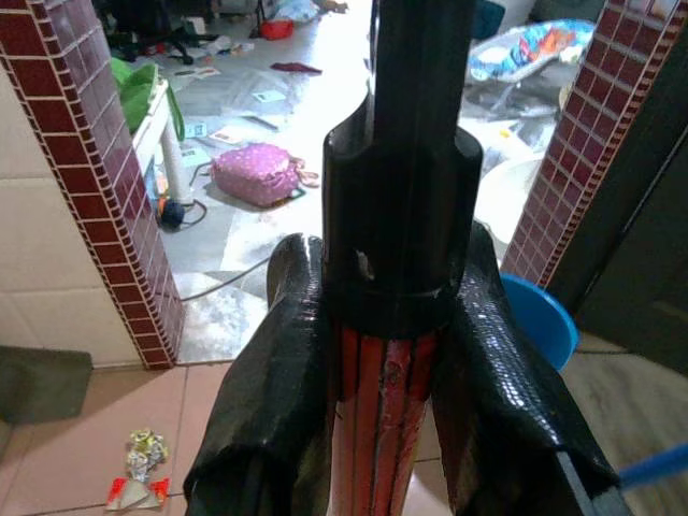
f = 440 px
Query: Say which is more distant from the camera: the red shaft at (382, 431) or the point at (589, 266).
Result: The point at (589, 266).
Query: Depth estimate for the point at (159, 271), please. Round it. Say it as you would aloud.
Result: Ninety-one centimetres.
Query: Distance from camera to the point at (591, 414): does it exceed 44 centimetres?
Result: Yep.
